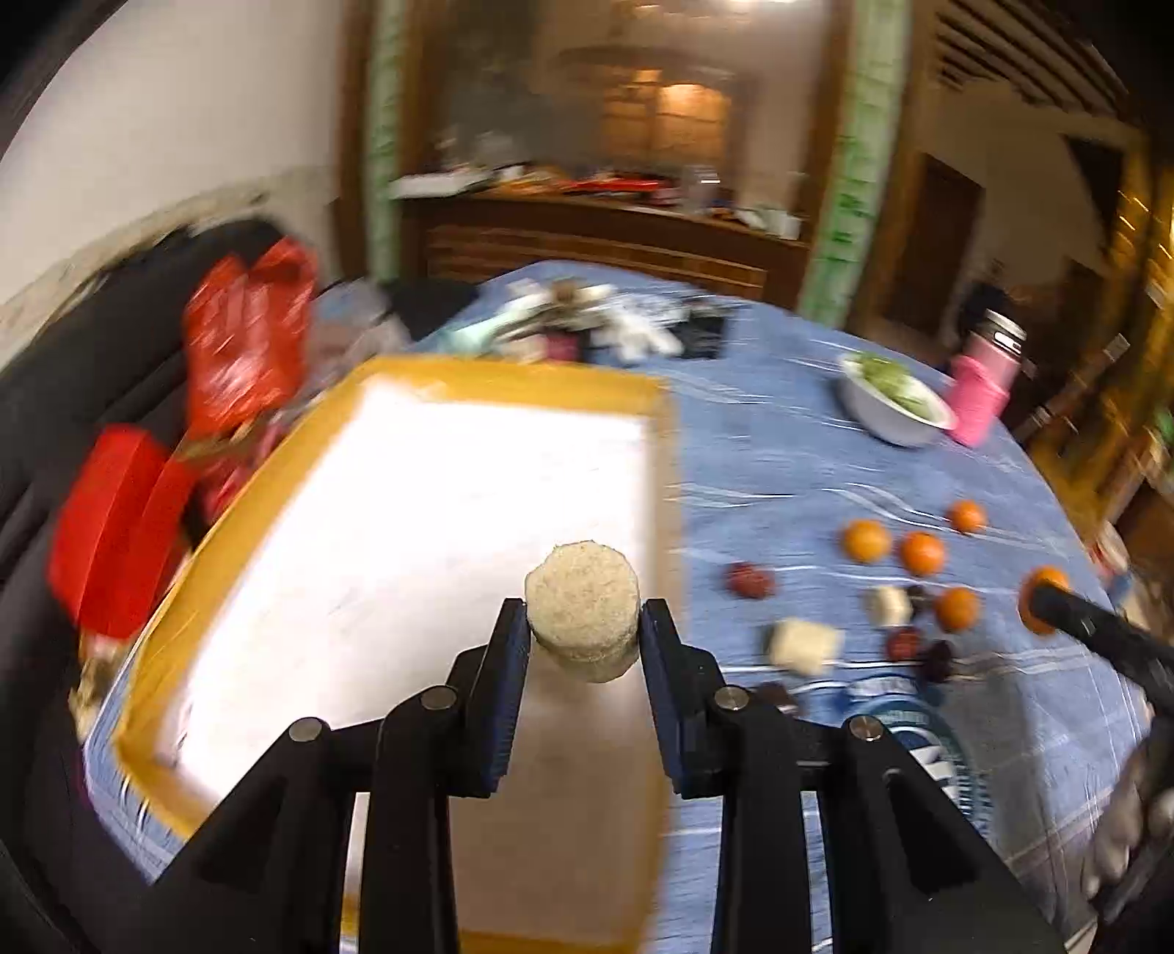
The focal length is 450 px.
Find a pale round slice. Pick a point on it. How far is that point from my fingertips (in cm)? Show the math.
Where the fingertips would meet: pixel (583, 611), depth ≈ 13.1 cm
Pale round slice: pixel (583, 620), depth ≈ 10.9 cm
Ahead = object depth − fingertip depth = 10.9 − 13.1 = -2.2 cm
Right of the fingertips ≈ 0.0 cm
Down from the fingertips ≈ -0.3 cm
Distance = √(ahead² + right² + down²) = √((-2.2)² + 0.0² + (-0.3)²) = 2.2 cm
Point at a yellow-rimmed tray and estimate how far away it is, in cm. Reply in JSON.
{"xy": [505, 385], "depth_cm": 32.8}
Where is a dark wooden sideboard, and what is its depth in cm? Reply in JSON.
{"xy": [601, 234], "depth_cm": 109.3}
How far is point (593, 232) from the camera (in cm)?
109.3
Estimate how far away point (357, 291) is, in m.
0.914
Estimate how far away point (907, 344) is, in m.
3.129
